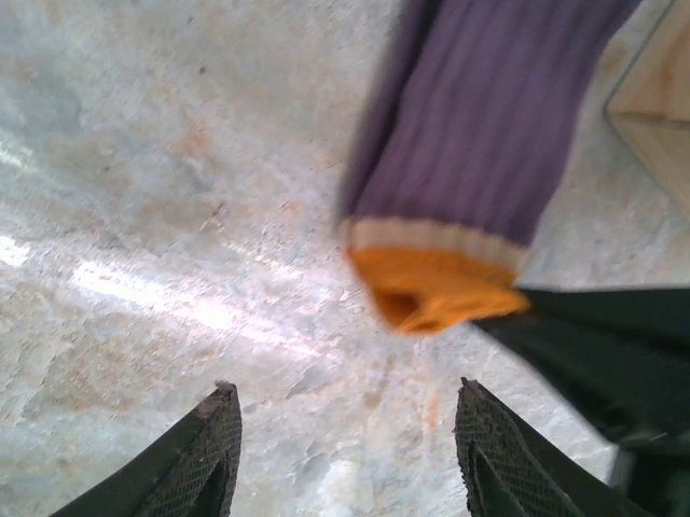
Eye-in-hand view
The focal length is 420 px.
[INFO] the spot at (31, 119) z-depth: 10.8 centimetres
[INFO] the spot at (211, 40) z-depth: 11.7 centimetres
[INFO] the spot at (679, 389) z-depth: 11.9 centimetres
[INFO] the spot at (38, 340) z-depth: 13.0 centimetres
[INFO] the spot at (128, 123) z-depth: 11.7 centimetres
[INFO] the spot at (376, 53) z-depth: 13.7 centimetres
[INFO] the spot at (194, 133) observed depth: 12.5 centimetres
[INFO] point-to-point distance the spot at (211, 40)–the spot at (38, 340): 10.5 centimetres
